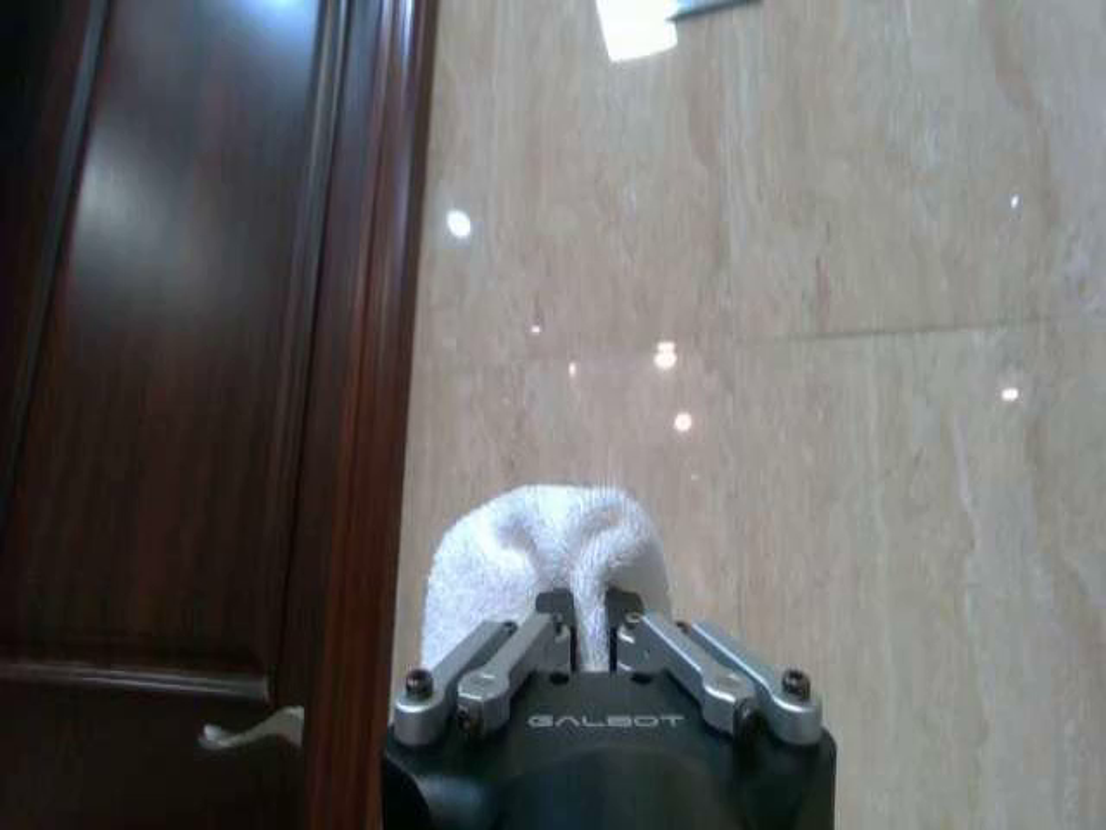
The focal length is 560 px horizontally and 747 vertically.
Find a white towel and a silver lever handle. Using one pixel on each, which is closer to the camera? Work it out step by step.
White towel: pixel (584, 540), depth ≈ 20.4 cm
Silver lever handle: pixel (282, 725), depth ≈ 48.9 cm
Depths: 20.4 < 48.9
Answer: white towel
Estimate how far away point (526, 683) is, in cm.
14.7
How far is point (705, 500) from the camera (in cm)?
37.2
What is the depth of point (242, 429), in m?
0.612
